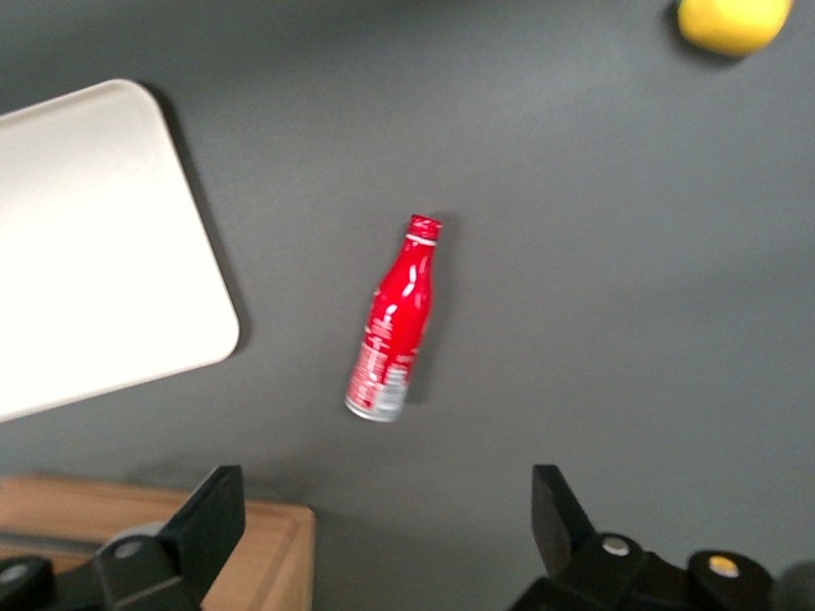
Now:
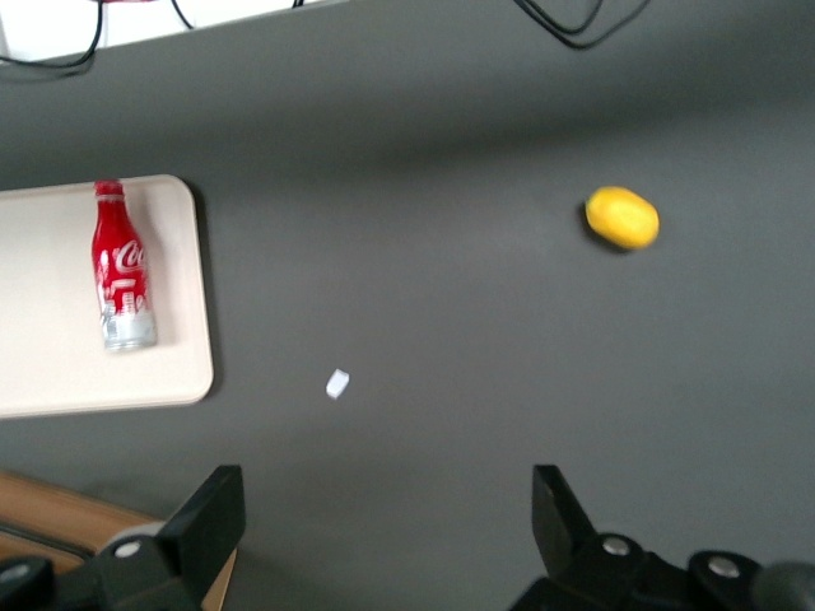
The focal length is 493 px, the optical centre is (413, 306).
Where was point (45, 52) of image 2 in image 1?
out of view
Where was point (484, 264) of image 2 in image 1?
[549, 114]
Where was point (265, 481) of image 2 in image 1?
[328, 433]
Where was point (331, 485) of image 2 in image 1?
[406, 423]
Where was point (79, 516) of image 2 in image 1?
[128, 508]
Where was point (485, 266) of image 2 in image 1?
[551, 118]
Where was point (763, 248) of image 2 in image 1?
out of view
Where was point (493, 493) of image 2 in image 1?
[600, 397]
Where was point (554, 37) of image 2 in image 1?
out of view
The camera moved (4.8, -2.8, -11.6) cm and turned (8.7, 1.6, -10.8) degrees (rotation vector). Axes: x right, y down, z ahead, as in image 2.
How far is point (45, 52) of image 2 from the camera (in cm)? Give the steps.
Same point in image 1: out of view, so can't triangulate
Depth by eye ≈ 57.2 cm
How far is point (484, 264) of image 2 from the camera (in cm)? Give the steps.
Same point in image 1: (549, 114)
Lens distortion: small
With the camera's turn undone = (549, 114) rotated by (-8.7, -1.6, 10.8) degrees = (554, 222)
Shift in x = 554 - 484 = 70 px
Pixels from centre = 554 - 413 = 141 px
Depth = (focal length × move right - pixels from centre × move ahead) / shift = (493 × 4.8 - 141 × (-11.6)) / 70 = (2366.4 - (-1635.6)) / 70 = 4002 / 70 = 57.2 cm
